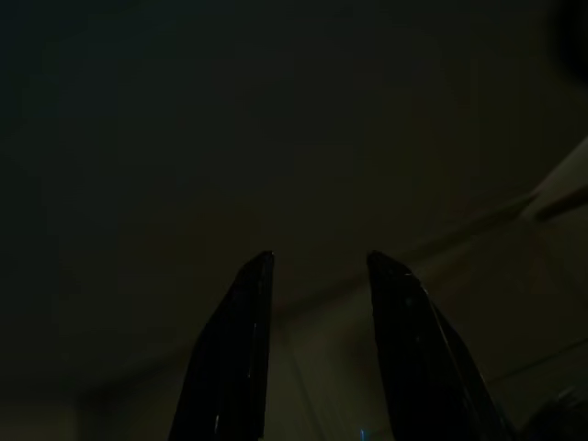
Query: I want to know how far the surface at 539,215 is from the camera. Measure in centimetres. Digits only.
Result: 83.6
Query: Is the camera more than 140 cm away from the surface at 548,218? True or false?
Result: False.
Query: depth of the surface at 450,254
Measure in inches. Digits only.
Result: 32.4
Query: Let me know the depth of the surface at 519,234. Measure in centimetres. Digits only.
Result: 82.7
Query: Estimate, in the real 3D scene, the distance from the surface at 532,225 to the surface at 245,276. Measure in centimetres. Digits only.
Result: 92.5
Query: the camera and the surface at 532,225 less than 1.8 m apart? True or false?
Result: True.
